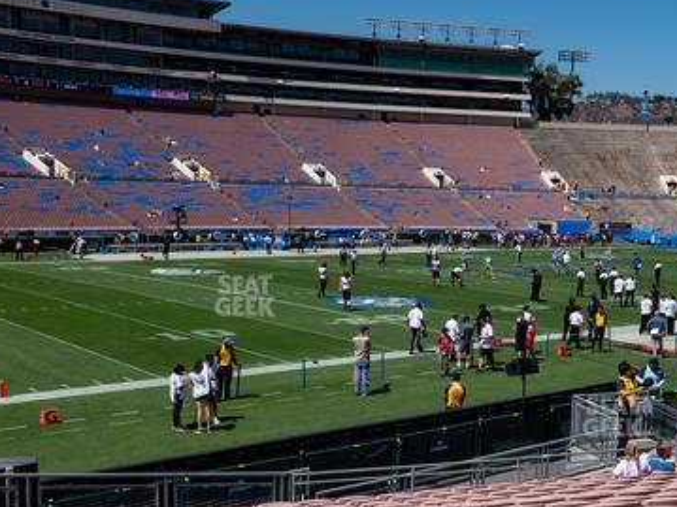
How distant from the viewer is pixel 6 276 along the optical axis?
43373 millimetres

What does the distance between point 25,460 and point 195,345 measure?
14.7m

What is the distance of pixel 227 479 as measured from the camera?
44.1 feet

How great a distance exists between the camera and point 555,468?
1591 cm

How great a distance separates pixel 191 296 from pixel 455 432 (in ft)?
77.1

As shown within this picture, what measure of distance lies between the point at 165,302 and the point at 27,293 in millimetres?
5743

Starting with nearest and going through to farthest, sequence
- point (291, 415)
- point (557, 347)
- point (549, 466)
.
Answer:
point (549, 466), point (291, 415), point (557, 347)

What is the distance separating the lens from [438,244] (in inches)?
2566

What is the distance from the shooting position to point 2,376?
23.7m

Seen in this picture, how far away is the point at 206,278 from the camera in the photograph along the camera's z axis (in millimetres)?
43925

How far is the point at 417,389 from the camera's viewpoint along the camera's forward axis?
22.2 m

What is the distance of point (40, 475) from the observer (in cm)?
1188

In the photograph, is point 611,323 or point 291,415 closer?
point 291,415

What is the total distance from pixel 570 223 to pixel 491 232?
32.4 ft

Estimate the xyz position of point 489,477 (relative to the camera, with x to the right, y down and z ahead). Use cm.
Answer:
(247, 369, 1543)

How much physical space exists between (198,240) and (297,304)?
1005 inches

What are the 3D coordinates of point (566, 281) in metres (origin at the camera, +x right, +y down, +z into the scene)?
(10.78, 1.31, 44.68)

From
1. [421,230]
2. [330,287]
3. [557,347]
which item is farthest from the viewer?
[421,230]

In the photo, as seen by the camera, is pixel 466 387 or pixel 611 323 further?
pixel 611 323

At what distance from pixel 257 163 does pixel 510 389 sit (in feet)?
189

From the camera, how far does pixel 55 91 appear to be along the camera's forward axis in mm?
81009

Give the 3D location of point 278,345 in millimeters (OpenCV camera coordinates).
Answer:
(-1737, 2691, 28019)

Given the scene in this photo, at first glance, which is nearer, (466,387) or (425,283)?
(466,387)
